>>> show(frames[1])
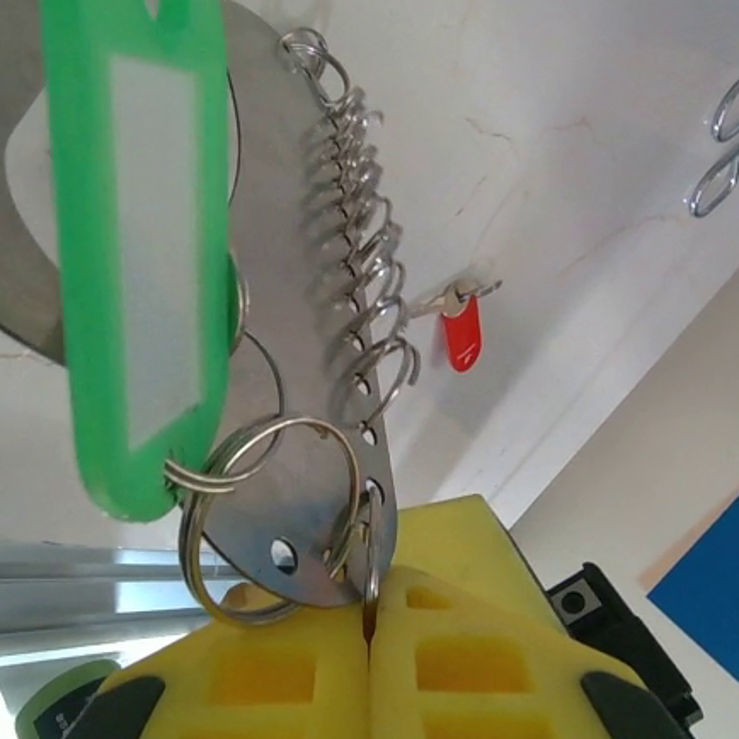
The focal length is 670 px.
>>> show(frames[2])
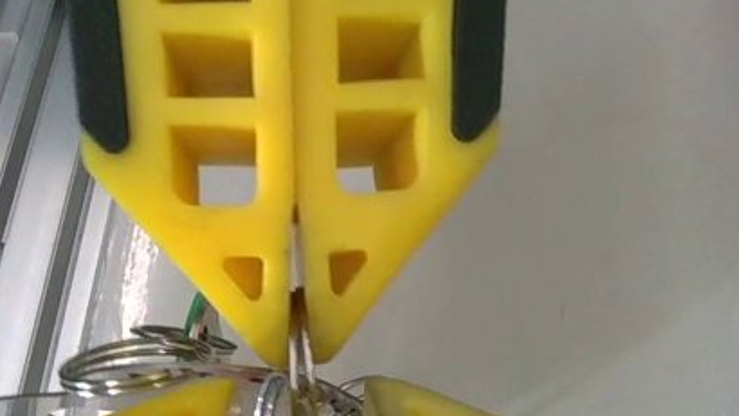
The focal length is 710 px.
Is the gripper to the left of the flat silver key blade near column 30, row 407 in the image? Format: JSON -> {"answer": false}
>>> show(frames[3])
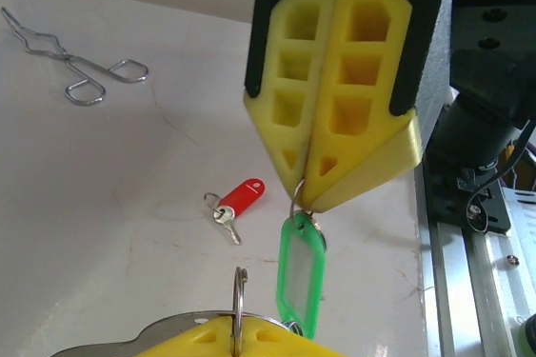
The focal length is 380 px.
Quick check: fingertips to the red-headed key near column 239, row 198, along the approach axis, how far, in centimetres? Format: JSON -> {"answer_cm": 22.2}
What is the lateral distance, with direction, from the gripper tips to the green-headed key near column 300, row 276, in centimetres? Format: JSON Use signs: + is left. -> {"left_cm": -1.9}
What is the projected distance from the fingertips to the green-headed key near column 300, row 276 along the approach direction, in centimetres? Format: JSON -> {"answer_cm": 2.5}
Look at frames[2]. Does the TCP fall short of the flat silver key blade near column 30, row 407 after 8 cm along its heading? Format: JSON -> {"answer": true}
